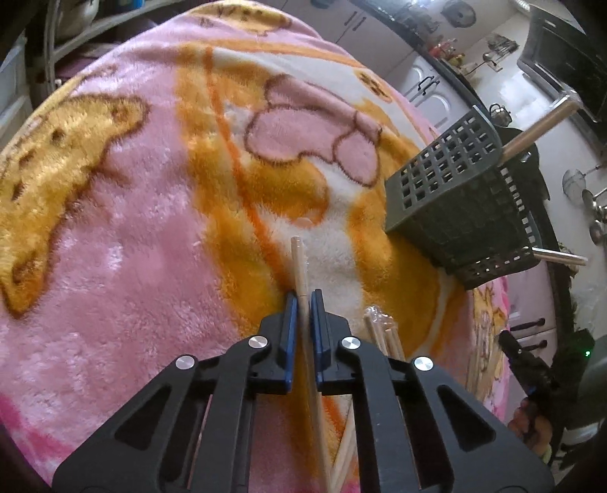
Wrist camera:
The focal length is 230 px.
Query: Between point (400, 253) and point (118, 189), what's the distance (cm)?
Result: about 20.6 centimeters
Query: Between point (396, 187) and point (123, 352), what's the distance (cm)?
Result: about 23.4 centimeters
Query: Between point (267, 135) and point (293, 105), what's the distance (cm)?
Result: about 5.9 centimeters
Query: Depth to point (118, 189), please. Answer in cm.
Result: about 9.2 centimeters
